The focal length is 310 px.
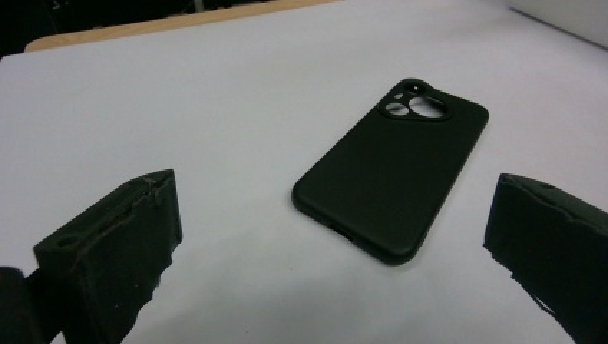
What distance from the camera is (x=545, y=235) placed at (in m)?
0.073

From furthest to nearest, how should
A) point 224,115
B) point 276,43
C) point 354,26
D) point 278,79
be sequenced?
1. point 354,26
2. point 276,43
3. point 278,79
4. point 224,115

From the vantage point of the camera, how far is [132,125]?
0.241 m

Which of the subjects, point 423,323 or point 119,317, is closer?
point 119,317

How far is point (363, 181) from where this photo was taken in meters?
0.188

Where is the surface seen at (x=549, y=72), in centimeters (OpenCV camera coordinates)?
(23.9, -9.8, 30.1)

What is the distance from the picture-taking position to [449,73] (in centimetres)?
29.7

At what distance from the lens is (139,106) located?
0.258 metres

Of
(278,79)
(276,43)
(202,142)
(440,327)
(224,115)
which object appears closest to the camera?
(440,327)

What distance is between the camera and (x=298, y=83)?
28.3cm

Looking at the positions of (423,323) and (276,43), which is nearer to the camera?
(423,323)

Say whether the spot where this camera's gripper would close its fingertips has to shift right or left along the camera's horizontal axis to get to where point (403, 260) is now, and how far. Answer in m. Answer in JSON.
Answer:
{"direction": "right", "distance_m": 0.041}

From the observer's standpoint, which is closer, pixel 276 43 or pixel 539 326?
pixel 539 326

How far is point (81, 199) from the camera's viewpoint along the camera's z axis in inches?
7.48

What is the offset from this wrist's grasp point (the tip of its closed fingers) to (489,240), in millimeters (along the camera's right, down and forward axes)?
(45, 12, -23)

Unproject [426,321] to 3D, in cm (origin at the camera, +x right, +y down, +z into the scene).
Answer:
(5.6, 6.9, 14.3)

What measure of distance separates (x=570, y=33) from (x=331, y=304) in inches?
16.76

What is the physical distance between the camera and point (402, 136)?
21.7 centimetres

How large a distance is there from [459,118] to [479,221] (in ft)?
0.288

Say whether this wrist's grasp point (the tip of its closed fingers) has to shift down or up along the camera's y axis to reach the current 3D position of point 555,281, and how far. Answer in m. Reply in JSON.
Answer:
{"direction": "down", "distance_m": 0.018}

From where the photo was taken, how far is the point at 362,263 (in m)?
0.162

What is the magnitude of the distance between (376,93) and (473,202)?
0.417 feet

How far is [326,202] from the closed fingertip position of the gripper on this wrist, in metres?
0.065

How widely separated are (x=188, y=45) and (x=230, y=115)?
14.2cm

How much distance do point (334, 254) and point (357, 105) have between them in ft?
0.461

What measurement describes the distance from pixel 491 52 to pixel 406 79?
0.448 ft

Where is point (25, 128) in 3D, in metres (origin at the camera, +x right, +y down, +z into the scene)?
(-0.214, -0.034, 0.237)
